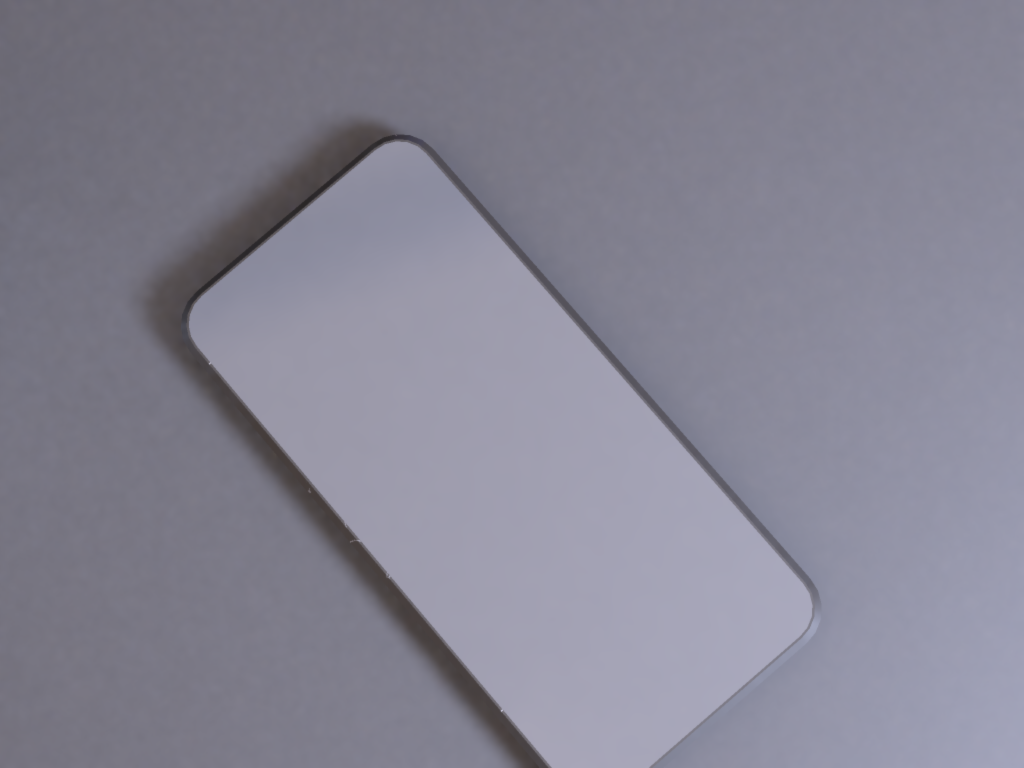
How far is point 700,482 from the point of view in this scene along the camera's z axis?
468 mm

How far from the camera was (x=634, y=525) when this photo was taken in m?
0.468

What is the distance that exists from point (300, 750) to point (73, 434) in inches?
3.32

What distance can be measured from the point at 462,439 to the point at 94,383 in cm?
8.2

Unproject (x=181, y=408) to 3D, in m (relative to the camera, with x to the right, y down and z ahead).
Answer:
(-0.072, 0.005, 0.485)

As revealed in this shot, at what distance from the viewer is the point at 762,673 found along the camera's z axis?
0.462 meters

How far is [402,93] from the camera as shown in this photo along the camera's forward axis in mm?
493

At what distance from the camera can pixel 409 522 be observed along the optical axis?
0.470 metres

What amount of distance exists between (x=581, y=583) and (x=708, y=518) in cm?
3.0

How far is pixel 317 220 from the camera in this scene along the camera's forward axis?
481 millimetres

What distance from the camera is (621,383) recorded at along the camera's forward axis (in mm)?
472

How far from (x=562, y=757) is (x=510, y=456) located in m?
0.063

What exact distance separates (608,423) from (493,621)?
0.048 metres

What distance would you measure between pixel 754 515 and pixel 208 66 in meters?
0.156

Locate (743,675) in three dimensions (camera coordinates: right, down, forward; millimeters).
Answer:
(48, 60, 462)

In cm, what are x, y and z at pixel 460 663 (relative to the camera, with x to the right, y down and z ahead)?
(-1.1, 5.8, 46.6)

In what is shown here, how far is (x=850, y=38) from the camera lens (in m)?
0.489

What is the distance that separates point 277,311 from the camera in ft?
1.570
